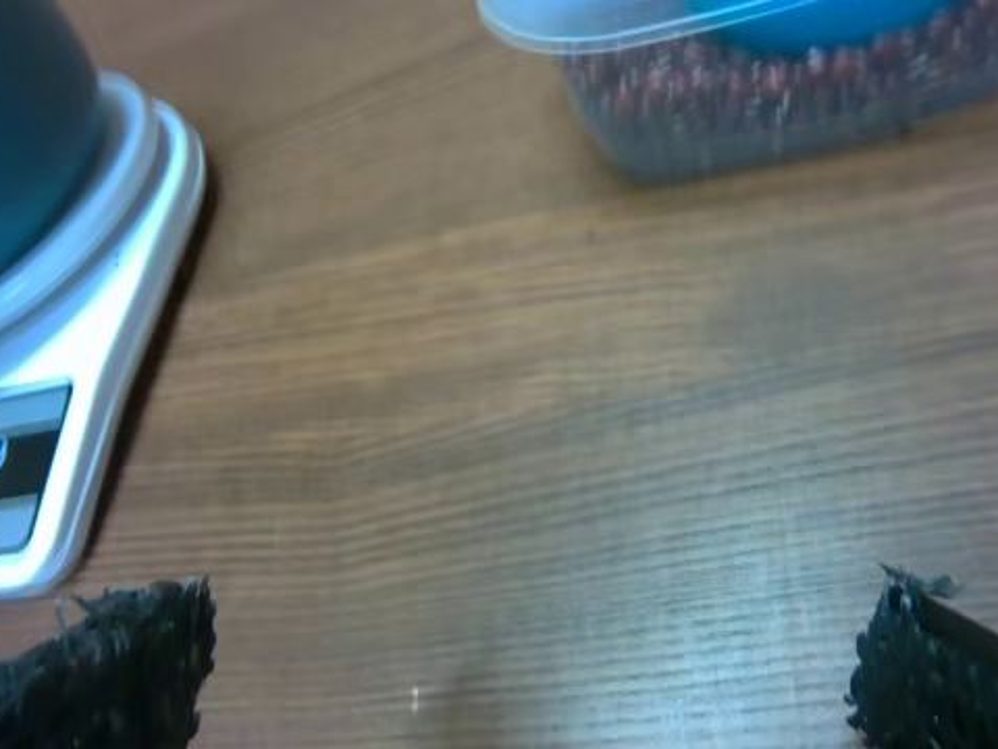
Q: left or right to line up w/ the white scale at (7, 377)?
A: left
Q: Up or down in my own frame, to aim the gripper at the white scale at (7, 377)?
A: down
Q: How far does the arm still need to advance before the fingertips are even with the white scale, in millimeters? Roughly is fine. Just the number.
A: 129
